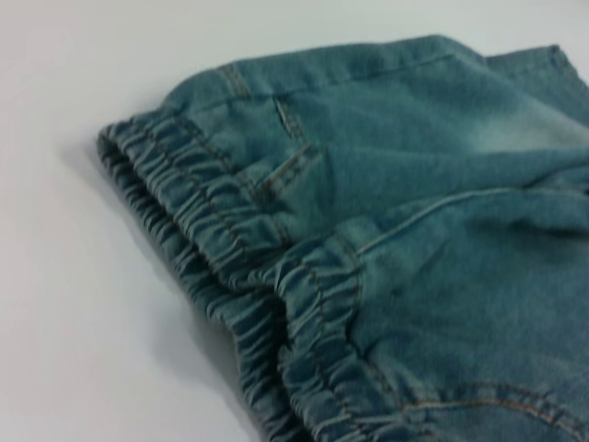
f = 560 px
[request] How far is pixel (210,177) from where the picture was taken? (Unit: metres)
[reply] 0.261
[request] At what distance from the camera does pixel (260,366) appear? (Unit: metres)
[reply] 0.228
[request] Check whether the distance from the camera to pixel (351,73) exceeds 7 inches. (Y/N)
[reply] Y.
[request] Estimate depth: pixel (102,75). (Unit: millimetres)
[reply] 312
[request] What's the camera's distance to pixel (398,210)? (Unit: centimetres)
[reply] 28.0
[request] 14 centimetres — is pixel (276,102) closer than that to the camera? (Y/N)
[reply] N.
